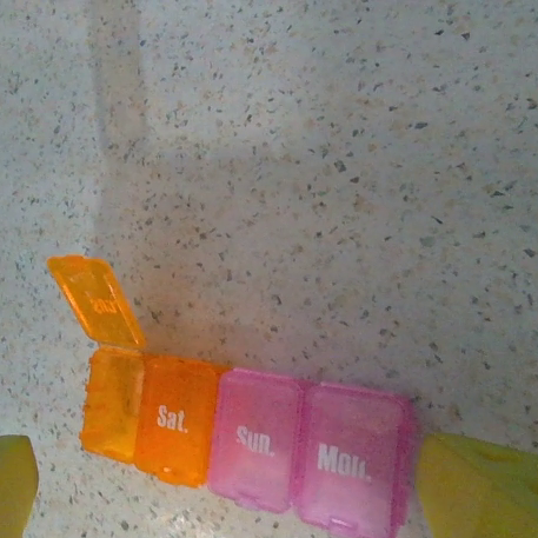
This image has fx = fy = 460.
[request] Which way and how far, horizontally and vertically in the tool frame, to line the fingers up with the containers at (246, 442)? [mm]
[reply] right 7 and down 32
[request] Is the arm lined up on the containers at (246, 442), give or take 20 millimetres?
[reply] No.
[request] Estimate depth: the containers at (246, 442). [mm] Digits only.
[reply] 141
